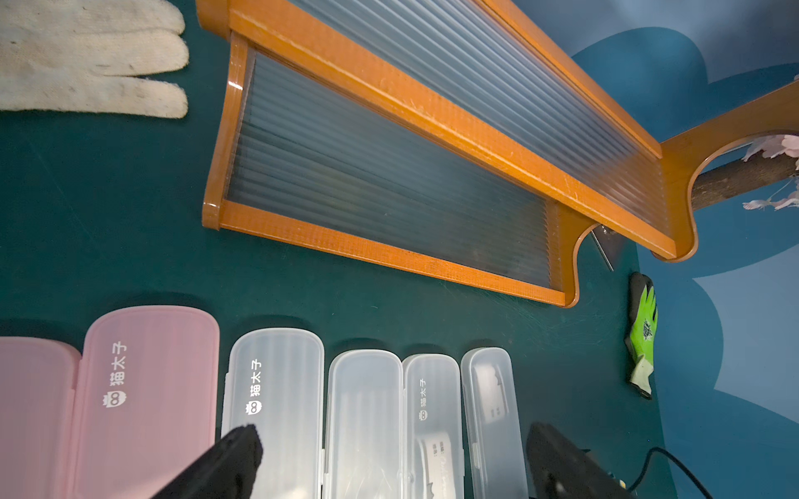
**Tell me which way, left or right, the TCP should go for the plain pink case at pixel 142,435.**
Looks like left.

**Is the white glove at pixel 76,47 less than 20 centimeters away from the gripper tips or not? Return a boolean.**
false

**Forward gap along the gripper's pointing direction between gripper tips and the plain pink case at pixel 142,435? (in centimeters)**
The plain pink case at pixel 142,435: 5.5 centimeters.

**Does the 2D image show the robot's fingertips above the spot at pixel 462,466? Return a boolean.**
True.

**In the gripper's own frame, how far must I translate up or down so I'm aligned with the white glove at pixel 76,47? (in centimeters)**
Move the gripper 13.2 centimeters up.

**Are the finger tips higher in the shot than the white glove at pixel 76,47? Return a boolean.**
False.

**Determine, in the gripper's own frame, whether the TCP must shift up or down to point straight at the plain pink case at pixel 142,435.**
You'd move down.

